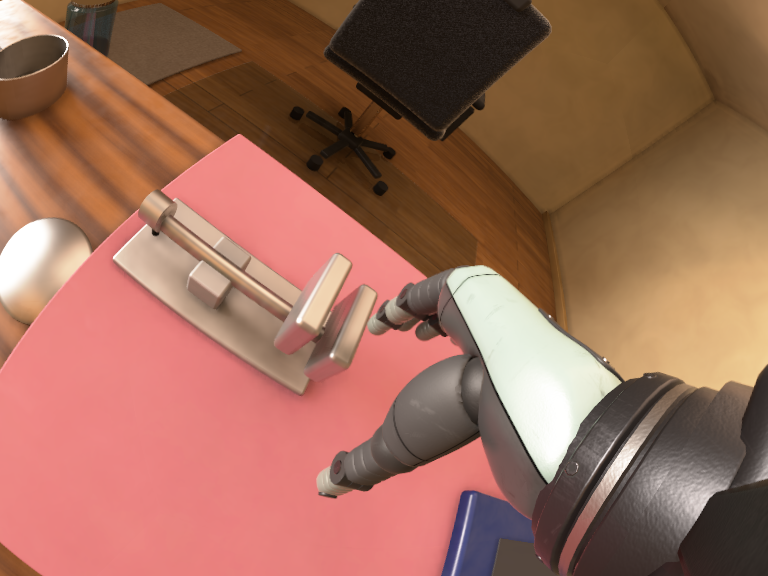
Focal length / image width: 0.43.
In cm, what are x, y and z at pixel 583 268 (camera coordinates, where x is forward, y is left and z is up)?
(266.7, -183.6, 17.9)

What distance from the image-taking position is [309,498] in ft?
0.74

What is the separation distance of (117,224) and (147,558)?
272mm

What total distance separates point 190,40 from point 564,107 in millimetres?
3316

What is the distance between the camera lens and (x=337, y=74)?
2.21m

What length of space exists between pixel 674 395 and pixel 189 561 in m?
0.28

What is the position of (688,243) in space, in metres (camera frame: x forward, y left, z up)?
(1.741, -2.304, 0.337)

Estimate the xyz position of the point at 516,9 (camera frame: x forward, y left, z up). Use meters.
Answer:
(0.764, -0.441, 0.926)

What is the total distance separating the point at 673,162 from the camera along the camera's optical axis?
217.0 cm

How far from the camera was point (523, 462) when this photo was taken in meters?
0.06

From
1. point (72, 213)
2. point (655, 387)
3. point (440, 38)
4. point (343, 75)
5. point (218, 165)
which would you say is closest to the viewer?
point (655, 387)

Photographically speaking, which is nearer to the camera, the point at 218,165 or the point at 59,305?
the point at 59,305

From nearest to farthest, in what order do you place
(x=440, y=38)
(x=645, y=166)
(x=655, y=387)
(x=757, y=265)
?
(x=655, y=387), (x=440, y=38), (x=757, y=265), (x=645, y=166)

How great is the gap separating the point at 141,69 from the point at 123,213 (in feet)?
5.52

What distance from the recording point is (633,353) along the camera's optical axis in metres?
1.78

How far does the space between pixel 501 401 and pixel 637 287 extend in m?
2.73

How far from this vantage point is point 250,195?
322 millimetres

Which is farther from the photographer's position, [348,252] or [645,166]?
[645,166]

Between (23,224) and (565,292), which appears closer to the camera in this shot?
(23,224)

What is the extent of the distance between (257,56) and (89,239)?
2.22 meters

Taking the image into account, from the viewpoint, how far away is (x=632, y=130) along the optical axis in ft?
8.33

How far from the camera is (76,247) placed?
19.0cm

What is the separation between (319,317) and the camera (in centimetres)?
20.7
